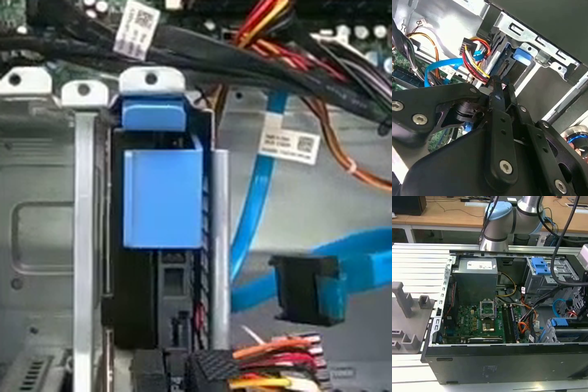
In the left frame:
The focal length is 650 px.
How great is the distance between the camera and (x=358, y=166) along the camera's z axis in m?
0.318

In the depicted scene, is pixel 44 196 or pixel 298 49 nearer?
pixel 298 49

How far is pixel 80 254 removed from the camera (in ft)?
0.571

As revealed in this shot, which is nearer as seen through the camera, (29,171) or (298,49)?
(298,49)

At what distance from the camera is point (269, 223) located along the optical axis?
1.097 feet

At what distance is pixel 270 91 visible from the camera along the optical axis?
26.6cm

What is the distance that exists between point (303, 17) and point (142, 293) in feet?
0.604

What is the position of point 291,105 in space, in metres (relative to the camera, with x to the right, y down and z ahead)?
(0.046, -0.045, 0.316)

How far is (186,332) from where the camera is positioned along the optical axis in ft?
0.593

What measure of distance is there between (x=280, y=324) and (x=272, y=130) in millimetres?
114

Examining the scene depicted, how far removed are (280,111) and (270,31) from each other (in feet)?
0.112

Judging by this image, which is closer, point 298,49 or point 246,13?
point 298,49

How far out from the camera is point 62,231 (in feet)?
1.056

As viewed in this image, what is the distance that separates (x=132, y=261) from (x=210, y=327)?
0.030 m

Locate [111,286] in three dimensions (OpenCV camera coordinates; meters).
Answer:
(-0.023, 0.024, 0.177)

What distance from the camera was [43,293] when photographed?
32.3 cm

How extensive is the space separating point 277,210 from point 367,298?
6.4 centimetres

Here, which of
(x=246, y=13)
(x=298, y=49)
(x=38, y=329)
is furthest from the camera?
(x=38, y=329)

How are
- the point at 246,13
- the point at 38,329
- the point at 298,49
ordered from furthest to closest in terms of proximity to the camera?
1. the point at 38,329
2. the point at 246,13
3. the point at 298,49

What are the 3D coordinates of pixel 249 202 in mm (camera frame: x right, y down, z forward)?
(22, 2, 273)

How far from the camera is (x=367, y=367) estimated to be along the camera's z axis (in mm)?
344

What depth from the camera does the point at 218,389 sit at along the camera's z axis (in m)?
0.143

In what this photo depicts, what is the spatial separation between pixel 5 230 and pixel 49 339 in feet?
0.192
